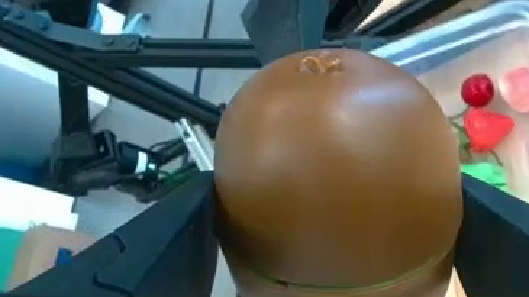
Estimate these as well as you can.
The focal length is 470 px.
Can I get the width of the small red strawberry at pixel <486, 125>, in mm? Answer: 32 millimeters
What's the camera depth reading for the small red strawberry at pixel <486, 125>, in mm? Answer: 330 millimeters
